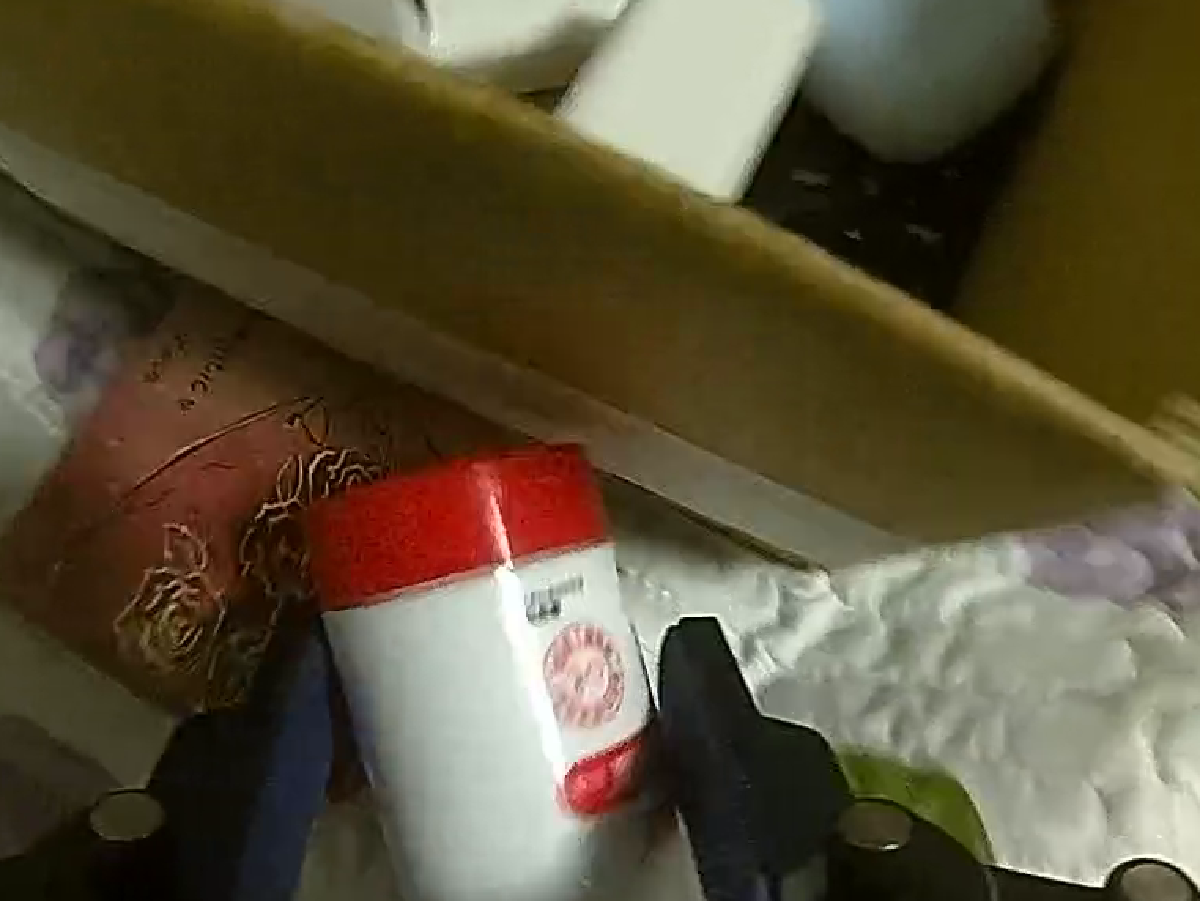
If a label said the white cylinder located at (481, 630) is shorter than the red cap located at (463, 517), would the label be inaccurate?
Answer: yes
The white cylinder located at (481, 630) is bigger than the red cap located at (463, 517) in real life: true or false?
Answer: true
